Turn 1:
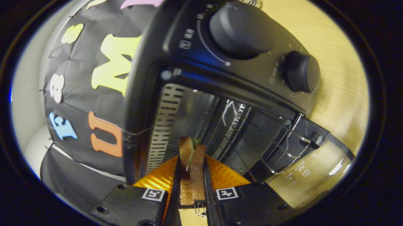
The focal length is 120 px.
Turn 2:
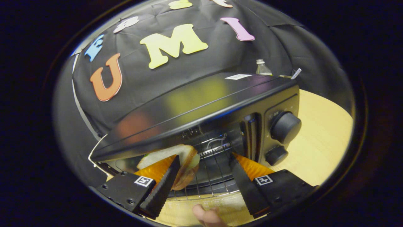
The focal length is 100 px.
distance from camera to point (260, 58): 51.2 centimeters
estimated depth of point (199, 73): 49.8 centimeters
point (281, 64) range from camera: 54.7 centimeters
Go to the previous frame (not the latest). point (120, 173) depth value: 55.0 centimeters
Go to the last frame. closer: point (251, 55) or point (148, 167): point (148, 167)
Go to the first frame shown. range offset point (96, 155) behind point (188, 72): 43.3 centimeters
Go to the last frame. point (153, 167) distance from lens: 9.6 centimeters
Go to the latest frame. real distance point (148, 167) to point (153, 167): 0.7 centimeters
